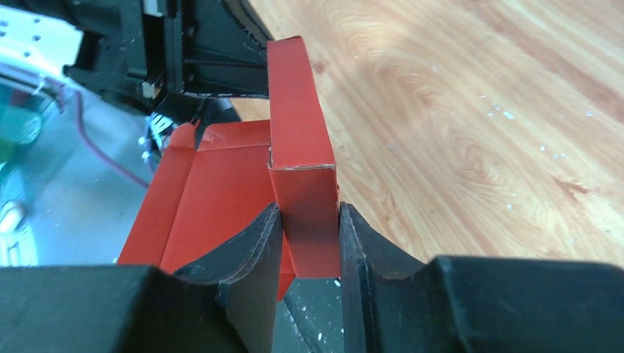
Prompt: Which is farther out, pixel column 20, row 271 or pixel column 619, row 182?
Response: The more distant is pixel column 619, row 182.

Prompt: Does pixel column 313, row 129 appear closer to the camera than pixel column 247, row 264 in this picture?
Response: No

Prompt: In three-dimensional space, how far apart are pixel column 247, row 264 and pixel column 334, row 332? I need it in mm.
Response: About 261 mm.

Prompt: How far is pixel column 334, row 332 from me, looking through this camera? I need it in mm.
Response: Pixel column 334, row 332 sits about 302 mm away.

Prompt: Distance from pixel column 313, row 129 to pixel column 357, row 144? I need it in mm.
Response: Best guess: 205 mm.

Prompt: How far would I have to move to get from pixel column 20, row 271 to pixel column 619, row 182 in a straight line? I need it in mm.
Response: ~327 mm

Prompt: Is pixel column 595, row 127 more in the foreground than pixel column 357, row 144?
Response: Yes

